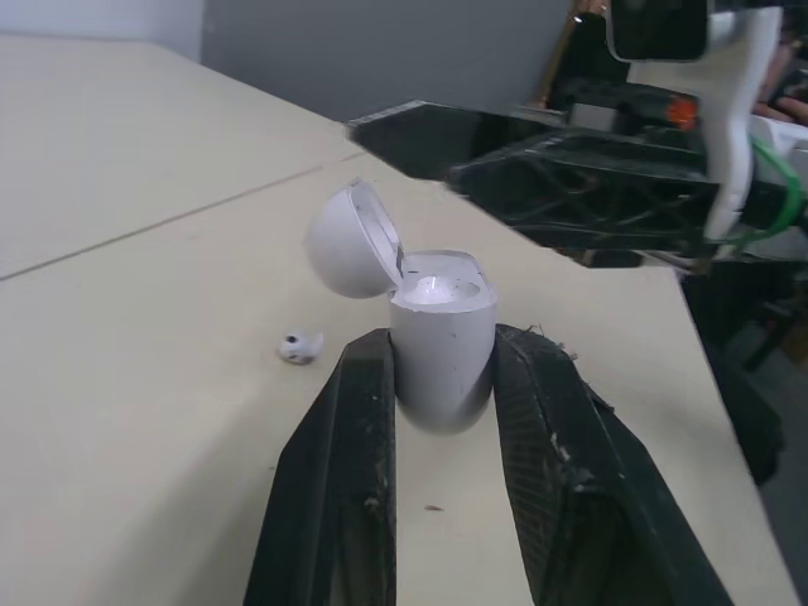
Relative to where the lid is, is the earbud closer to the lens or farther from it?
farther
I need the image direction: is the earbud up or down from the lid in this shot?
down
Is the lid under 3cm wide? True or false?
True
